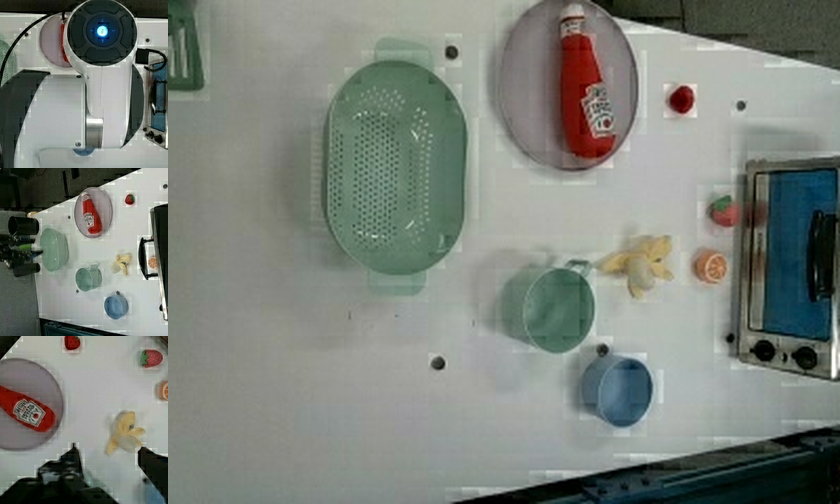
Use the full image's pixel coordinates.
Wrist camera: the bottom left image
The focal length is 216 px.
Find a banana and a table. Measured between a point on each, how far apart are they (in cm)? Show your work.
Banana: at (125, 433), depth: about 60.3 cm
Table: at (92, 388), depth: about 60.1 cm
Difference across the image: about 15.8 cm
Depth difference = 60.3 - 60.1 = 0.2 cm
Straight-line distance = sqrt(difference across the image^2 + depth difference^2) = sqrt(15.8^2 + 0.2^2) = 15.8 cm
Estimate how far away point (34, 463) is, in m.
0.592
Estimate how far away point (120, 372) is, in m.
0.604
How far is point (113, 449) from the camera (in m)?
0.602
